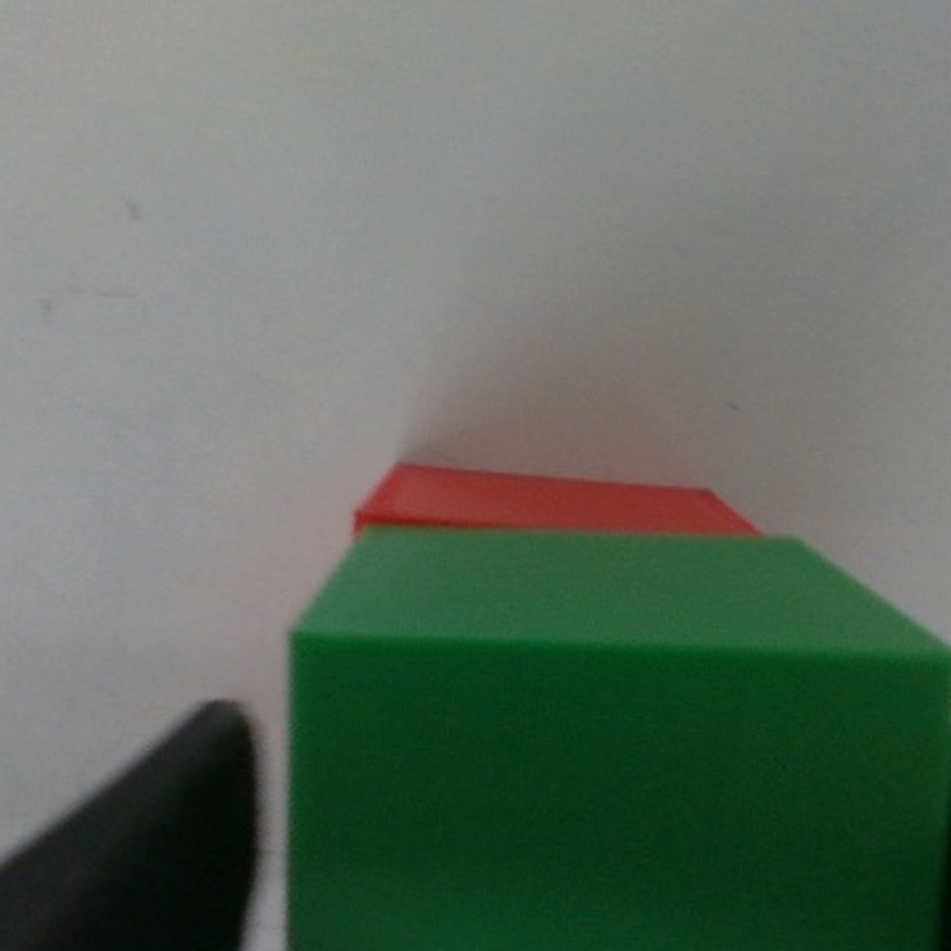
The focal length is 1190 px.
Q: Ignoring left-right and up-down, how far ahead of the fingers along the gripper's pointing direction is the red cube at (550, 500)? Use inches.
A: 2.3
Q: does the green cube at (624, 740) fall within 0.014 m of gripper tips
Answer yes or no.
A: No.
